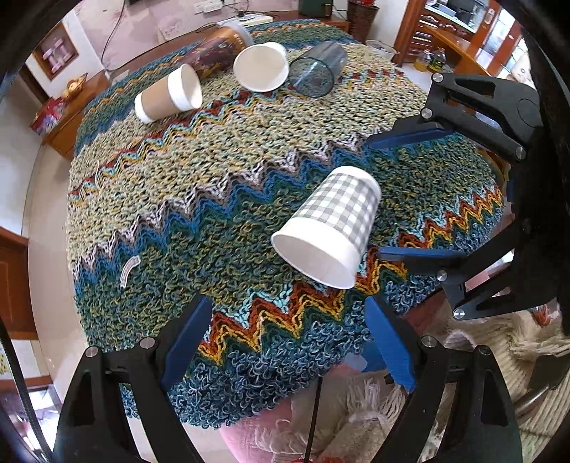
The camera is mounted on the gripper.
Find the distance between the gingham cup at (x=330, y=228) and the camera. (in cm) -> 14.1 centimeters
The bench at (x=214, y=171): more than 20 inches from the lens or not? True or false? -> false
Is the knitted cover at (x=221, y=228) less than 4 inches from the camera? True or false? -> false
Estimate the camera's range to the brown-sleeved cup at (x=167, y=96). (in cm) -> 20.7 centimeters
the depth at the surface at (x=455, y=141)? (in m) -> 0.255 meters
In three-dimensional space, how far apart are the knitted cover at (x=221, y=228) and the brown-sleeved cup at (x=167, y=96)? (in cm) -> 19.3 centimeters
